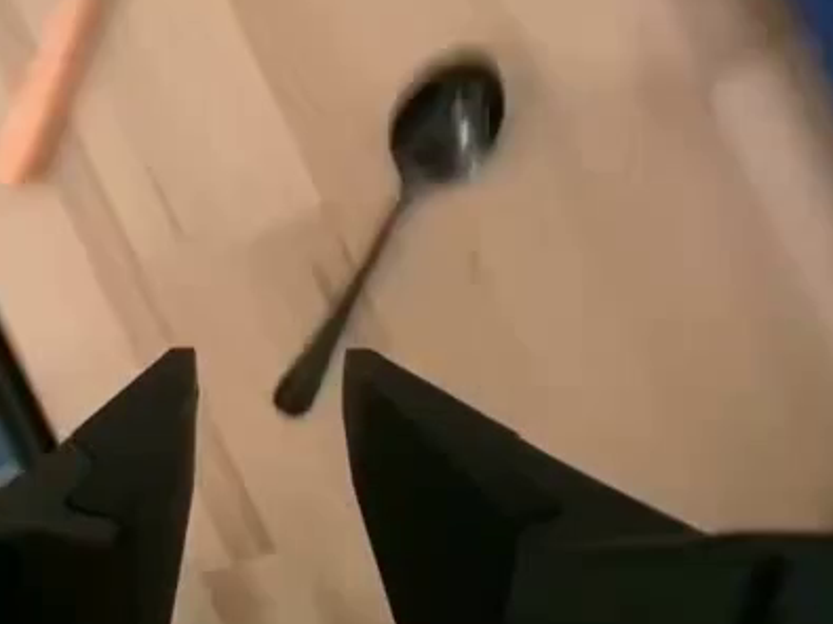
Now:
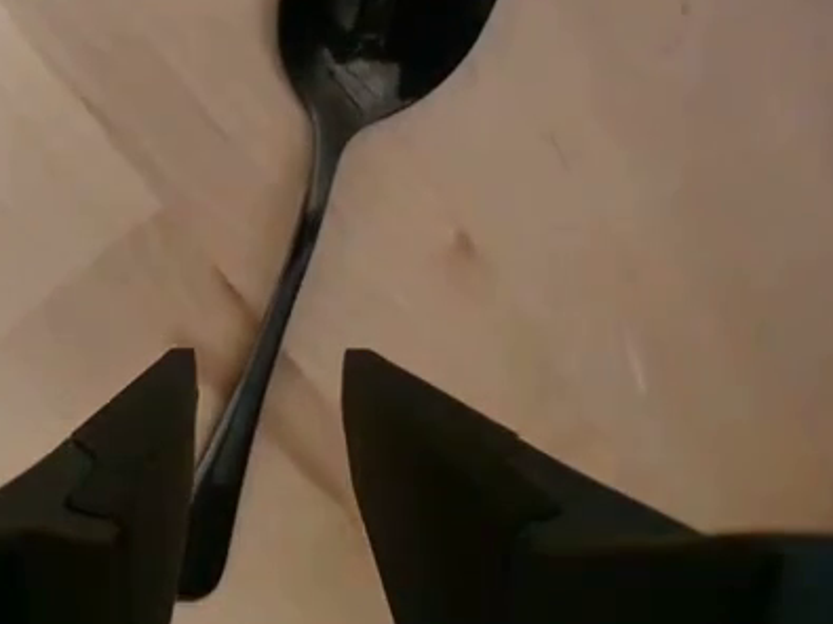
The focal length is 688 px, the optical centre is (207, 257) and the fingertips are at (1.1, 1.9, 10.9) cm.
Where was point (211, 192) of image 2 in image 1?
[347, 201]
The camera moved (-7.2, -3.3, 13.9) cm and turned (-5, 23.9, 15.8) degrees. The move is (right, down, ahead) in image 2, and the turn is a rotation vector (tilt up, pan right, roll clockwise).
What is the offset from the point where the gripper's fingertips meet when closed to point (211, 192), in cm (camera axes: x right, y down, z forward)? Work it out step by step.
Match in image 1: (347, 201)
Lens distortion: small
Without the rotation = (347, 201) rotated by (5, -23.9, -15.8) degrees = (29, 143)
Parallax in x = 29 - 211 = -182 px
Pixels from centre = 29 - 207 = -178 px
Depth = (focal length × move right - pixels from centre × move ahead) / parallax = (688 × (-7.2) - (-178) × 13.9) / (-182) = (-4953.6 - (-2474.2)) / (-182) = -2479.4 / (-182) = 13.6 cm
Right of the camera = (x - centre x) × depth / focal length = (211 - 207) × 13.6 / 688 = 0.1 cm
Down from the camera = (y - centre y) × depth / focal length = (192 - 257) × 13.6 / 688 = -1.3 cm
Offset = (right, down, depth) - fingertips = (0.1, -1.3, 13.6) - (1.1, 1.9, 10.9) = (-1.0, -3.2, 2.7) cm
Is that point where the fingertips would close? no
